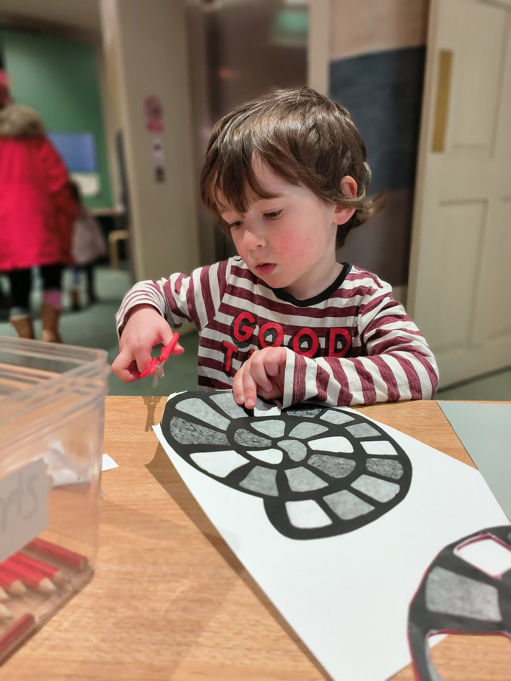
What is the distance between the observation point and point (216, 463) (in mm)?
398

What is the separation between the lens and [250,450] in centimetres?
42

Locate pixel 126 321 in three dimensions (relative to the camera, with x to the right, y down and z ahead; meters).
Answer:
(-0.19, -0.03, 0.69)

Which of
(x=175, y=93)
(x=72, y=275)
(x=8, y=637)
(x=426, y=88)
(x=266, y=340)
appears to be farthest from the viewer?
(x=72, y=275)

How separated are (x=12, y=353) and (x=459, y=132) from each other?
1.86 meters

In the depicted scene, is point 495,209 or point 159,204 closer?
point 495,209

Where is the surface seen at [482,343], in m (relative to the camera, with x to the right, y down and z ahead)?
(0.98, 0.01, 2.08)

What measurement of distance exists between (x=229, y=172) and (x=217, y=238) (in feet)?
7.61

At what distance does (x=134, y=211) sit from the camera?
8.06 ft

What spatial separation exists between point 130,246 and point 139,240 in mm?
104

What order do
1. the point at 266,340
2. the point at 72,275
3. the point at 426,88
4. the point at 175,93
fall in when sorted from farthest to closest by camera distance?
1. the point at 72,275
2. the point at 175,93
3. the point at 426,88
4. the point at 266,340

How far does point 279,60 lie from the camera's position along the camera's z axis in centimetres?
288

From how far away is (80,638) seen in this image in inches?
10.3

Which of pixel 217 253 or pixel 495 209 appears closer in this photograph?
pixel 495 209

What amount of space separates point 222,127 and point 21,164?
202 cm

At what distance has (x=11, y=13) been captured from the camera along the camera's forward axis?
4469 millimetres

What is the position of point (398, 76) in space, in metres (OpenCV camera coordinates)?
(0.51, -0.94, 1.70)

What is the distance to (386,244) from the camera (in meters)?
1.84

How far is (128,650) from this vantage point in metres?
0.25

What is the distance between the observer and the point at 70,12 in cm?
445

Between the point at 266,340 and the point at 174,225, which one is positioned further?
the point at 174,225

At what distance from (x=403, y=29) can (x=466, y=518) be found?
1826 millimetres

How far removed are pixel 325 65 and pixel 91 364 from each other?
5.83ft
